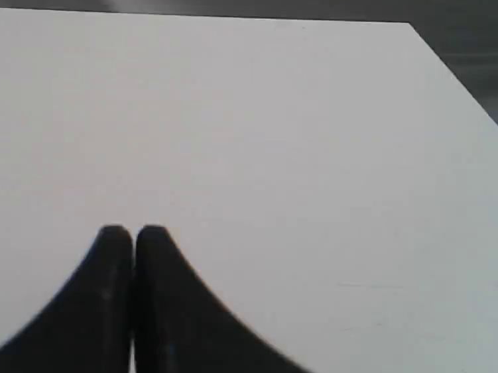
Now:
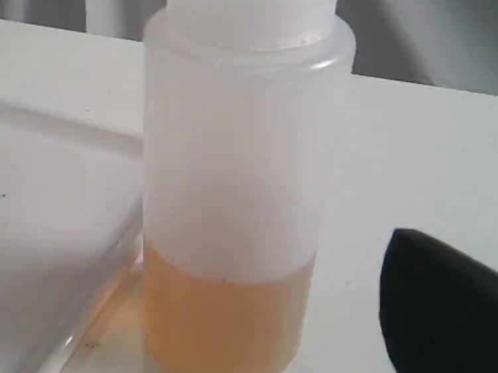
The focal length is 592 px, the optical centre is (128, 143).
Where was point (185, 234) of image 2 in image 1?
out of view
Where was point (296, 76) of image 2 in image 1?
out of view
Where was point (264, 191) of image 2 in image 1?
out of view
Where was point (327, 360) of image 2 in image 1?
out of view
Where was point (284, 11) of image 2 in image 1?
out of view
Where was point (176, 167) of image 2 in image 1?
out of view
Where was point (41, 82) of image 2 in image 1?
out of view
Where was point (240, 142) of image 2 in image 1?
out of view
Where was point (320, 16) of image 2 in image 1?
out of view
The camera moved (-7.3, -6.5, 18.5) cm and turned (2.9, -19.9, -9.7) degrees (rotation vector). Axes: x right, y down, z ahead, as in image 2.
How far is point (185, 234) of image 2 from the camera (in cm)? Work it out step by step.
Same point in image 1: out of view, so can't triangulate
Depth ~ 20.8 cm
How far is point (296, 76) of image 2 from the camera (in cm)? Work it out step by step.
Same point in image 1: out of view, so can't triangulate
Depth ~ 18.0 cm
